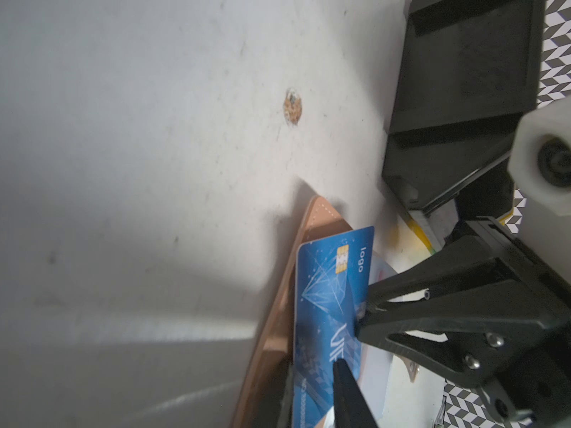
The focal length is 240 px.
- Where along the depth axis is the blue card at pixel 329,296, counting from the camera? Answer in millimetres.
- The camera is 104 millimetres from the blue card at pixel 329,296.
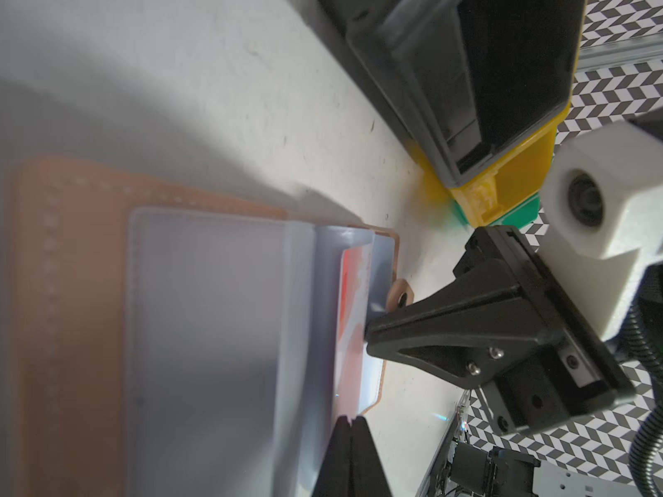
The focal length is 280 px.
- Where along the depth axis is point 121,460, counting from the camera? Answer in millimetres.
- The camera is 60 millimetres from point 121,460.
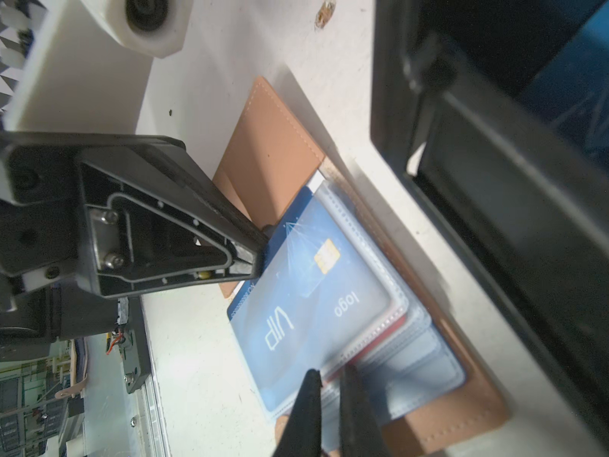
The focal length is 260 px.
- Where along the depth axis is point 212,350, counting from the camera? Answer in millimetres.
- The camera is 173 millimetres from point 212,350.
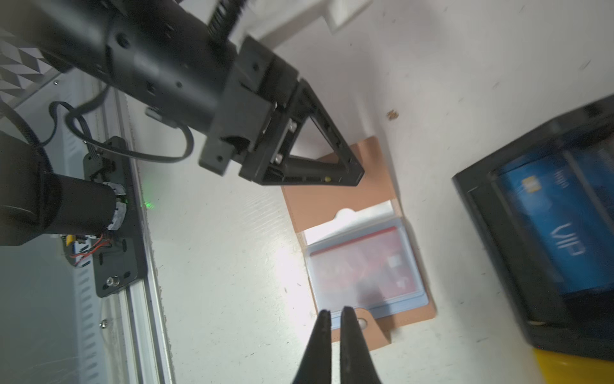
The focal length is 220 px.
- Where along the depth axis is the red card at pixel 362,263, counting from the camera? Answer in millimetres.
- The camera is 199 millimetres from the red card at pixel 362,263.
